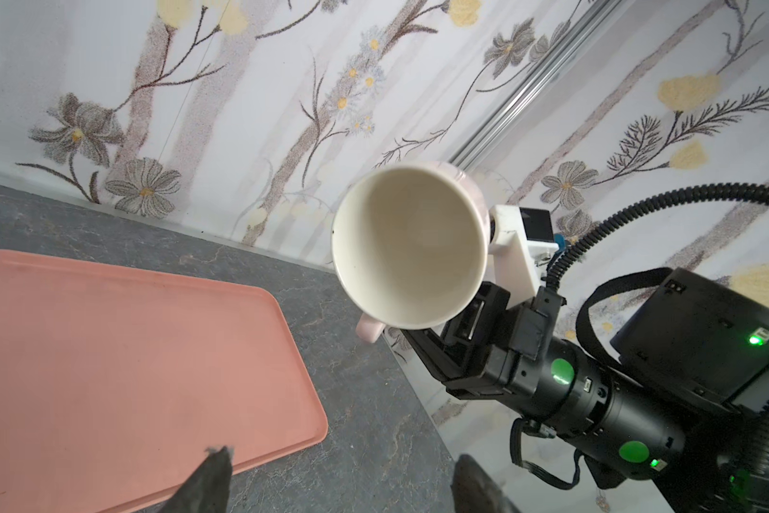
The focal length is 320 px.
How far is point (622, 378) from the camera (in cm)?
19.9
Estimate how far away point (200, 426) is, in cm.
36.0
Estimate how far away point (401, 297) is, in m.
0.19
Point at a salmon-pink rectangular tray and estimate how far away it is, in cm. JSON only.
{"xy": [105, 369], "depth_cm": 33.2}
